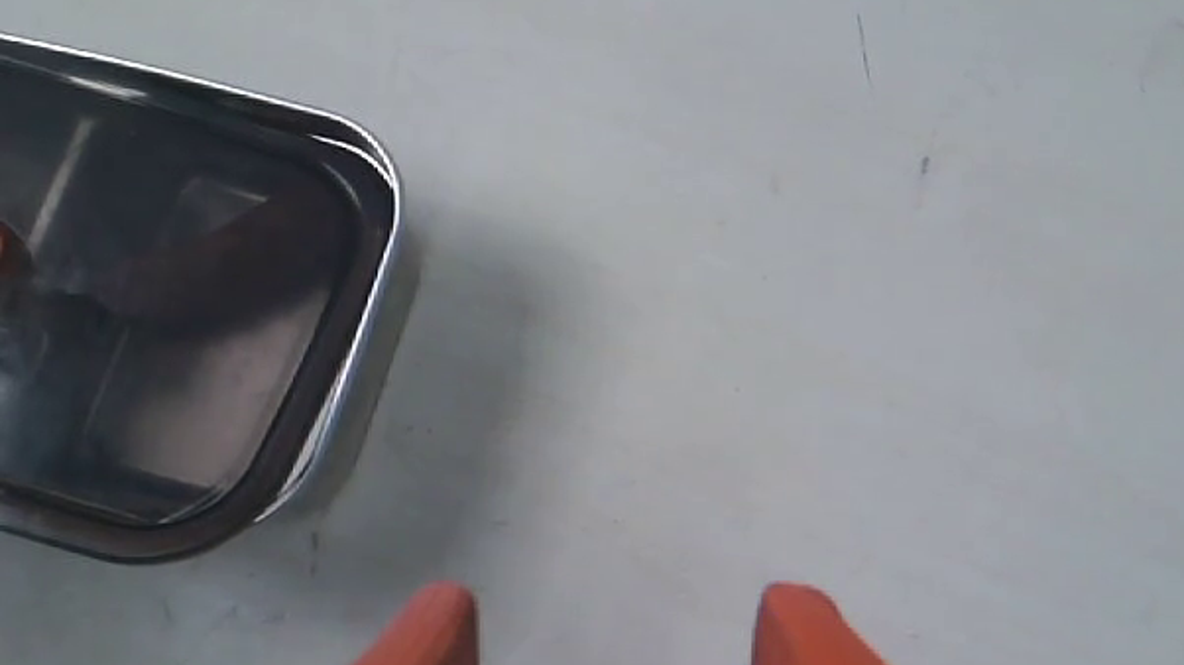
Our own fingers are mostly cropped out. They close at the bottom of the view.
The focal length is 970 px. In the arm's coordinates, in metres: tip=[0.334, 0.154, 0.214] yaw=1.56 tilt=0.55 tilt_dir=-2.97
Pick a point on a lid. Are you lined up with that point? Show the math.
Lid: at (118, 518)
Going straight down, the gripper lands at: (679, 605)
Error right in the picture ≈ -0.179 m
Error up in the picture ≈ 0.025 m
Picture right, in the arm's axes = (cos(yaw), sin(yaw)) = (cos(1.56), sin(1.56)) = (0.011, 1.000)
Picture up, in the arm's axes = (-sin(yaw), cos(yaw)) = (-1.000, 0.011)
Move = error right × picture right + error up × picture up = -0.179 × (0.011, 1.000) + 0.025 × (-1.000, 0.011) = (-0.027, -0.179) m
Goal = tip + move = (0.334, 0.154) + (-0.027, -0.179) = (0.307, -0.025) m
Length of the move = √((-0.027)² + (-0.179)²) = 0.181 m
Lined up (within 0.02 m)? 0.181 ≥ 0.02, so no
